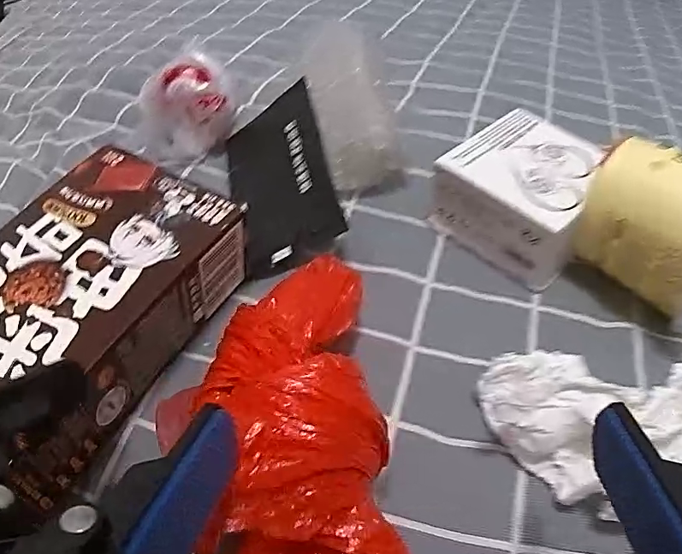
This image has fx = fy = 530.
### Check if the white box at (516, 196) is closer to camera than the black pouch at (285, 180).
Yes

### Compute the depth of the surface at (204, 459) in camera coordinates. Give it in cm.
Roughly 10.1 cm

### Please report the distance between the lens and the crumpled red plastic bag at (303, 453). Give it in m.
Roughly 0.141 m

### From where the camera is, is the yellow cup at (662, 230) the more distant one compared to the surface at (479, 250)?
No

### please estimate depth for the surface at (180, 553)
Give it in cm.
Roughly 8.6 cm

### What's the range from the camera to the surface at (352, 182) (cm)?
Roughly 27.2 cm

